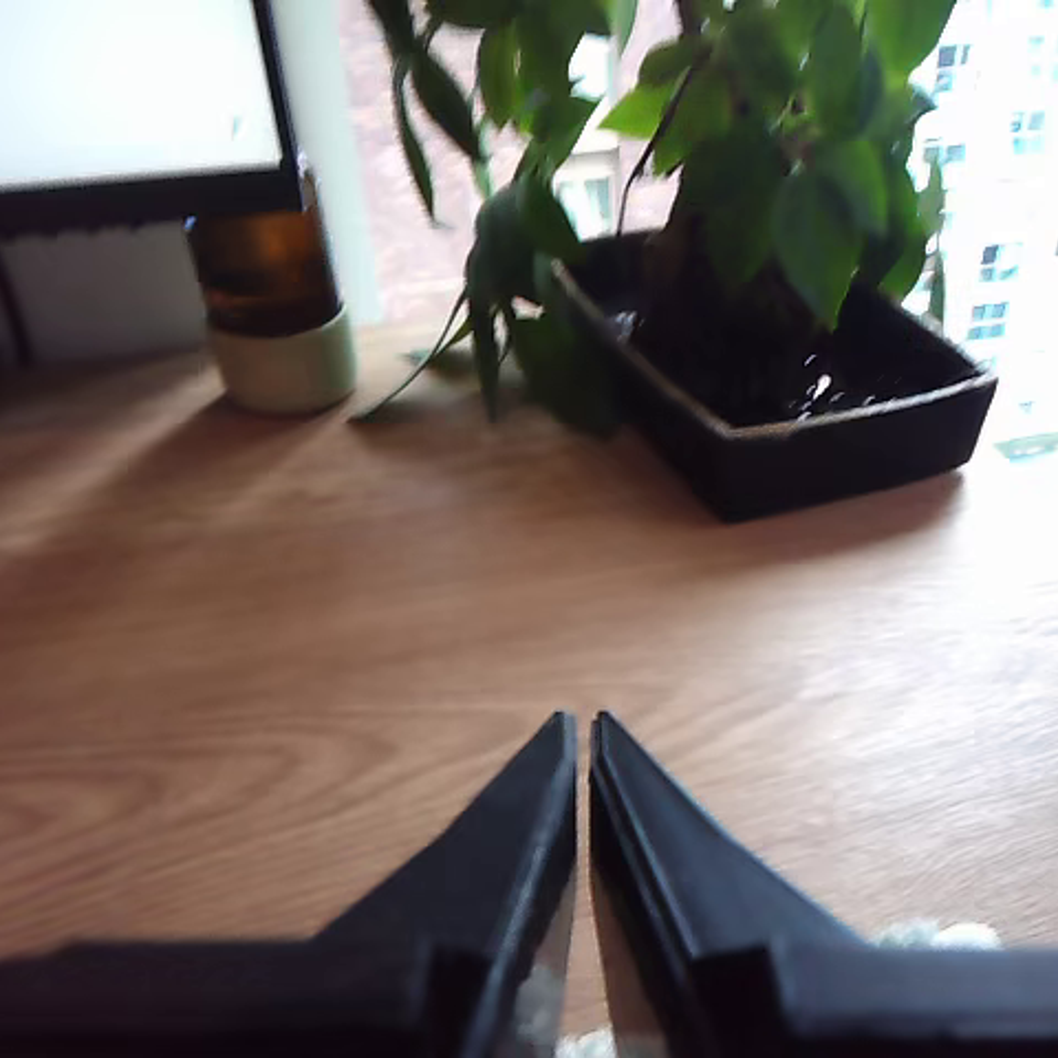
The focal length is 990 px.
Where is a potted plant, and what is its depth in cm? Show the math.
Pixel: (750, 331)
Opposite edges: (467, 269), (939, 214)
Span in the image = sqrt((939 - 467)**2 + (269 - 214)**2) = 475 px
Real span ~ 21.2 cm
Depth = focal length * real span / span in the image = 990 * 21.2 / 475 = 44.2 cm
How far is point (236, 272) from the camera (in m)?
0.419
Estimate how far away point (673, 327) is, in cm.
41.7
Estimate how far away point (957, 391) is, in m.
0.372
